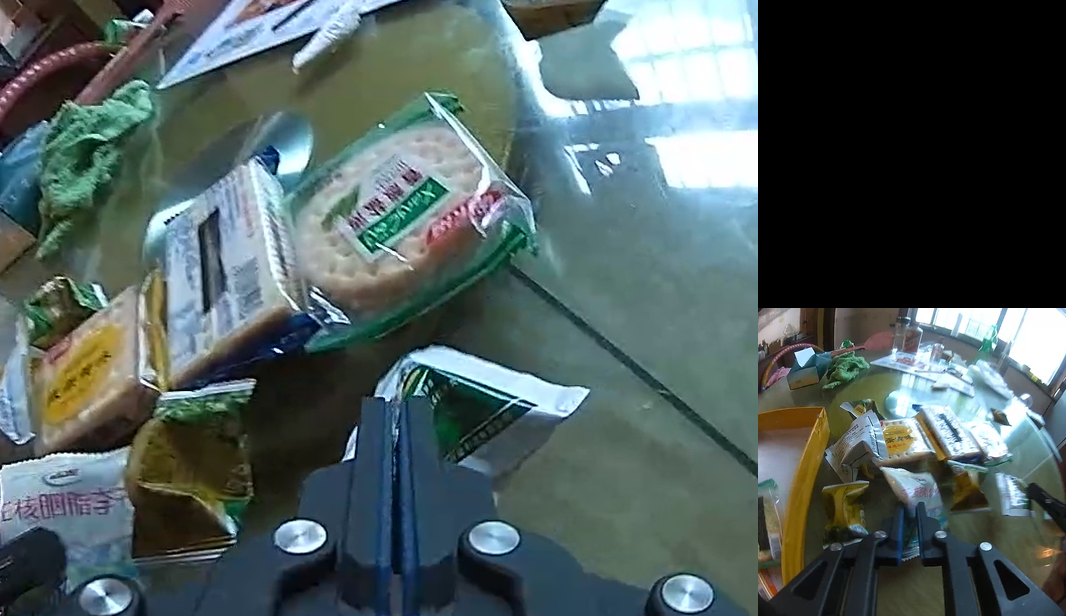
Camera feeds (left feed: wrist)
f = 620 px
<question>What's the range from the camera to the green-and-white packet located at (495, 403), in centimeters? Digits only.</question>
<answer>13.7</answer>
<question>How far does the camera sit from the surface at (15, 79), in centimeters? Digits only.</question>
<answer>128.2</answer>
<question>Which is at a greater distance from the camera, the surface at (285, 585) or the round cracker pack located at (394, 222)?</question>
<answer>round cracker pack located at (394, 222)</answer>
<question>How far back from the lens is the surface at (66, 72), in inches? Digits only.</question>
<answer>55.9</answer>
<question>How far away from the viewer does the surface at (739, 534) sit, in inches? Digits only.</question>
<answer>5.2</answer>
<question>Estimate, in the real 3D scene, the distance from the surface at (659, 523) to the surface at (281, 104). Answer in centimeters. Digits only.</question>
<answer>30.4</answer>
